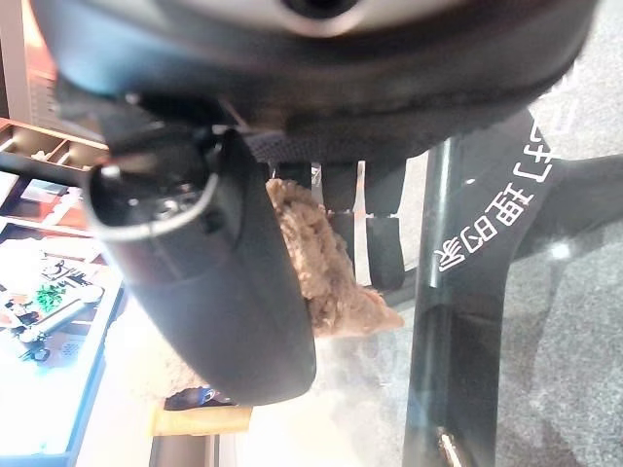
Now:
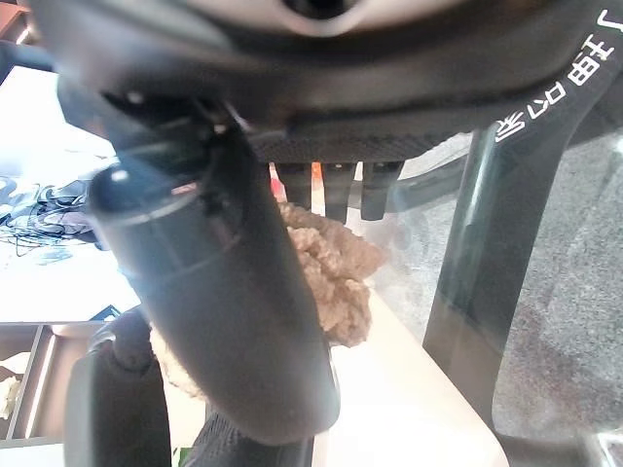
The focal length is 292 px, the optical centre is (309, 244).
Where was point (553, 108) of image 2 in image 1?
[488, 243]
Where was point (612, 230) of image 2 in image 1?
[571, 342]
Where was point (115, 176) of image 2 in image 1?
moved
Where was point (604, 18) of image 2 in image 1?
[520, 169]
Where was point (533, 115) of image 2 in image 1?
[471, 249]
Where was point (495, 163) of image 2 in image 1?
[445, 290]
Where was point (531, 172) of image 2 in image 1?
[479, 302]
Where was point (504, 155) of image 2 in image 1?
[451, 282]
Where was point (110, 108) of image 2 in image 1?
on the gripper
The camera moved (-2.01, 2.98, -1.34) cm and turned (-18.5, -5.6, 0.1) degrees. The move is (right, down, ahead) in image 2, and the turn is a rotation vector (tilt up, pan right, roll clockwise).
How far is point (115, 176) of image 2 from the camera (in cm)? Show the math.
In image 1: it moved, so can't triangulate
Depth by eye ≈ 5.1 cm
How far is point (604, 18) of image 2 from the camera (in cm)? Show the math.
In image 1: (520, 169)
Lens distortion: too large to triangulate
Depth by eye ≈ 17.4 cm
